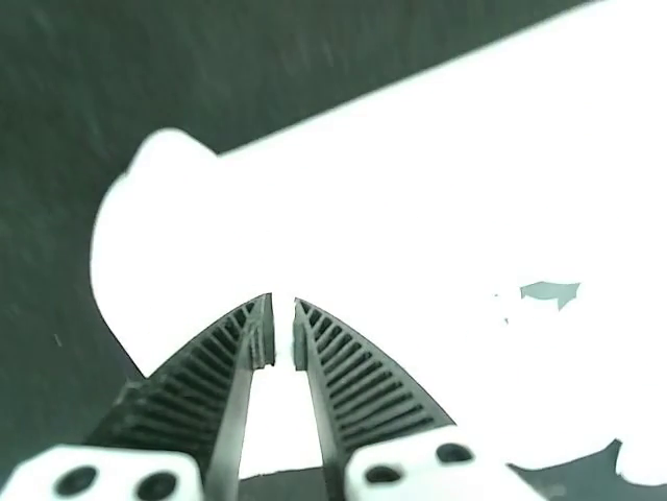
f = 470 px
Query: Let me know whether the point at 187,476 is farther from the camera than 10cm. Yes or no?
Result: no
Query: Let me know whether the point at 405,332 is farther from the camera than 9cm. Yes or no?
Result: yes
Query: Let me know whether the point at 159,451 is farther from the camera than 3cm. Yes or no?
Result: yes
